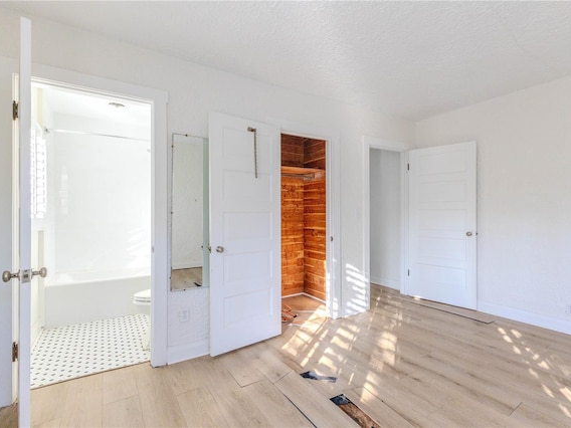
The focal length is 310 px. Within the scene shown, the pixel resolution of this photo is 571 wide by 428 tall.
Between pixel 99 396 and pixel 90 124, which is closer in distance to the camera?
pixel 99 396

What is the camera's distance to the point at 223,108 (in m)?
2.86

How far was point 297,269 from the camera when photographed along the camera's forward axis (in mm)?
4582

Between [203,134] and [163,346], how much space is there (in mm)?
1781

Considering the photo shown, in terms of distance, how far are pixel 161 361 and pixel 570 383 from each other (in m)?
3.01

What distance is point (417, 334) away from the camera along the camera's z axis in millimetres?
3023

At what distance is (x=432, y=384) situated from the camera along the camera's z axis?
83.8 inches

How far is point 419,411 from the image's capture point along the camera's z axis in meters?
1.84

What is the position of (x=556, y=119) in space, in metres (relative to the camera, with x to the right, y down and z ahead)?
(2.76, -0.96, 3.03)

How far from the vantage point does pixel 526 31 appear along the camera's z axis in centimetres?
216

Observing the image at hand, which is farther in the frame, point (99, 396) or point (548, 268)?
point (548, 268)

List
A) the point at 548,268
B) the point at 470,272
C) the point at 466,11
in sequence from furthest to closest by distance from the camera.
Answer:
the point at 470,272 → the point at 548,268 → the point at 466,11

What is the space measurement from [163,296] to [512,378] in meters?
2.70

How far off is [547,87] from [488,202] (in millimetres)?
1308

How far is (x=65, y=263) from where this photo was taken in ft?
13.3

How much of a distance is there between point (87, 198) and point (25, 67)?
3.04 meters

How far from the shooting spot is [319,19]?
2.07 meters

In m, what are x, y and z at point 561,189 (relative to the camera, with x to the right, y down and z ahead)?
(2.78, -0.25, 3.00)

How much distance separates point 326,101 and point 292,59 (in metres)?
0.98

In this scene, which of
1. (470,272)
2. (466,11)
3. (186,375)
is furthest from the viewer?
(470,272)

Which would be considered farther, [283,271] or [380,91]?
[283,271]

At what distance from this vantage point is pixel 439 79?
9.85ft

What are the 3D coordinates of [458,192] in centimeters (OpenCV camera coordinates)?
(218, -27, 380)
